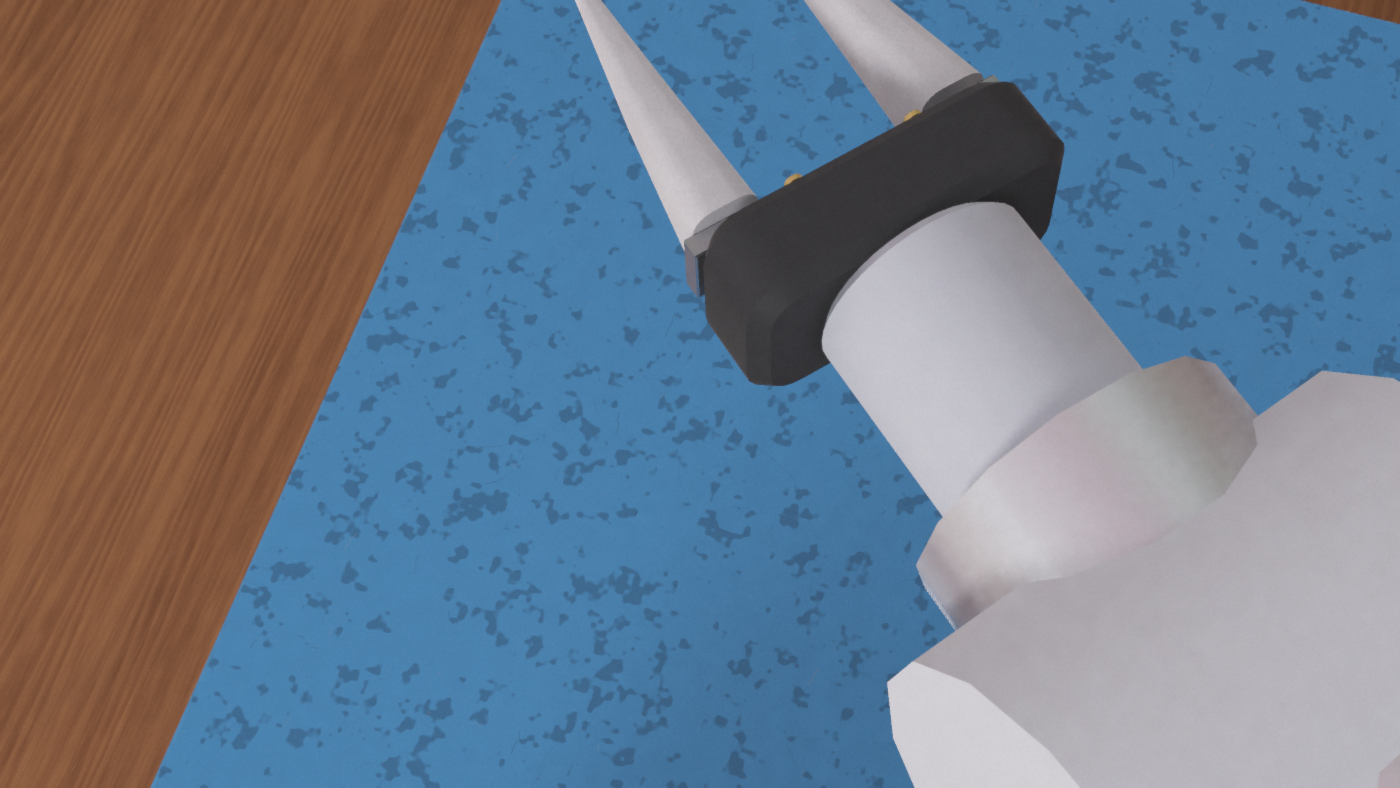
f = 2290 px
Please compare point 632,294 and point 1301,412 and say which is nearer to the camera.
Point 1301,412
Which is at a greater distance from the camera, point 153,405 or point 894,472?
Point 153,405
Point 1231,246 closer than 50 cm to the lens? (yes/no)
No
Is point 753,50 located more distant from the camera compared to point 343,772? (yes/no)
Yes
